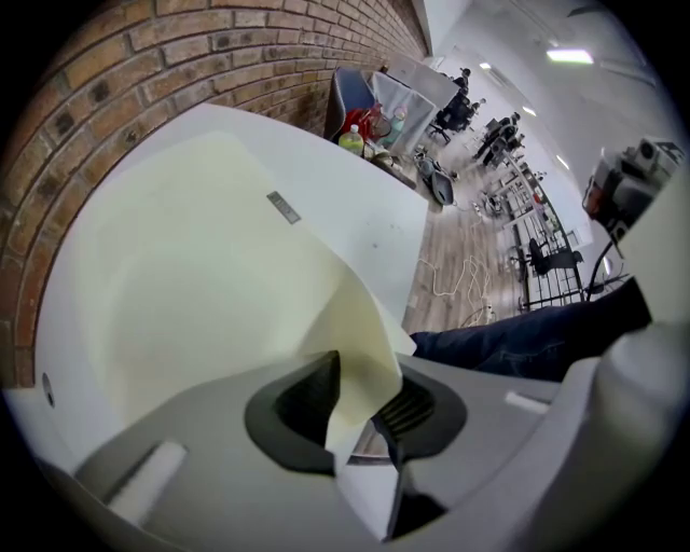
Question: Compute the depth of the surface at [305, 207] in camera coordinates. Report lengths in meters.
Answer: 0.198 m from the camera.

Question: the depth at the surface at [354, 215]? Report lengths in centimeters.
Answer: Looks like 21.9 cm.

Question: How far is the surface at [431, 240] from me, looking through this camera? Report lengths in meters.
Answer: That's 1.398 m.

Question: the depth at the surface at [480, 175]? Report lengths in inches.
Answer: About 96.7 in.

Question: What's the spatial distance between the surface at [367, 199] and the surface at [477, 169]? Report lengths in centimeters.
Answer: Roughly 405.1 cm.

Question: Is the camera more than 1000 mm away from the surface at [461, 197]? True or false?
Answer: True

